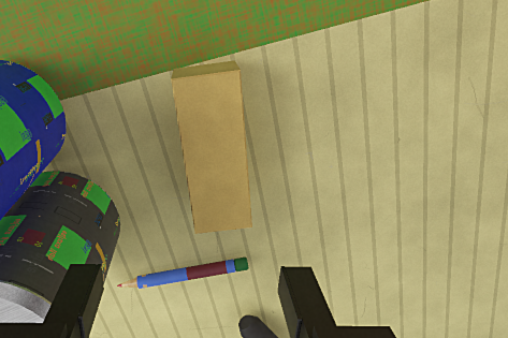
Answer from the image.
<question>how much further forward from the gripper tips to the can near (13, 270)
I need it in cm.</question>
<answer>3.2</answer>
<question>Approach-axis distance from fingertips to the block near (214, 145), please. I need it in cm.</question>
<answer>9.9</answer>
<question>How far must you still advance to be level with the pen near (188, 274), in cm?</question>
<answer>12.3</answer>
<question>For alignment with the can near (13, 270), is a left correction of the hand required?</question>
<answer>Yes.</answer>
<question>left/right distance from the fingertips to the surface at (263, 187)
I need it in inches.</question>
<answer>right by 1.8</answer>
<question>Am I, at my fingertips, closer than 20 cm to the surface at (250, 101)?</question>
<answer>Yes.</answer>
